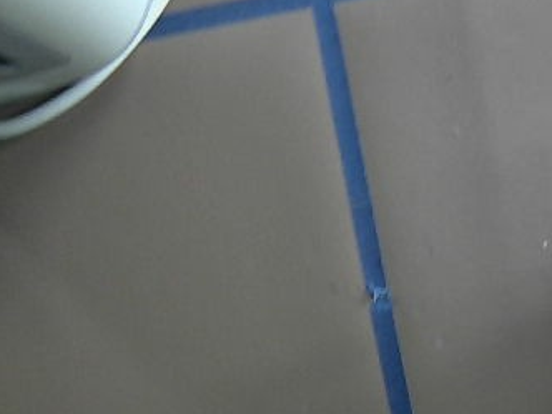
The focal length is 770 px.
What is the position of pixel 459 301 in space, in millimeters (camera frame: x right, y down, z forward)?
(81, 42, 335)

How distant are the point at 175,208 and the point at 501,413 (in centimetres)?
17.1

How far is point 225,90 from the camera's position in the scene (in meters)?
0.350

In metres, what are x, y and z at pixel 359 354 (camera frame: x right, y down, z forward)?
(0.037, 0.066, 0.339)

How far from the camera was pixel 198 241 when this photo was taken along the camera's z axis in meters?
0.349

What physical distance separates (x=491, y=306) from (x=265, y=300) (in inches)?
3.96

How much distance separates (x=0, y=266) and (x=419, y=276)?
18.6 centimetres

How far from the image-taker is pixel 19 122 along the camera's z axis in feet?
1.158

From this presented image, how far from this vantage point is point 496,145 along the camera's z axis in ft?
1.100

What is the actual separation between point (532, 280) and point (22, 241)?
227 millimetres

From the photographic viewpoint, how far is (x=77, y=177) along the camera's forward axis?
14.04 inches

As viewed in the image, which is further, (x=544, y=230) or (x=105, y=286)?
(x=105, y=286)

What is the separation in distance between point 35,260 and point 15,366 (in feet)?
0.159

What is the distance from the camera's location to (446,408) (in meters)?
0.334

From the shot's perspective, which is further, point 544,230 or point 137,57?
point 137,57

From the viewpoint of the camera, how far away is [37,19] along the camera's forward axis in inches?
10.34

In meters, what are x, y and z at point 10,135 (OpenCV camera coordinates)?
(-0.115, -0.031, 0.357)

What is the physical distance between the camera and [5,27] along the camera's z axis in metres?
0.255

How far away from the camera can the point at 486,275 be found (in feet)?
1.095

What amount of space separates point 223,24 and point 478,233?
145 mm
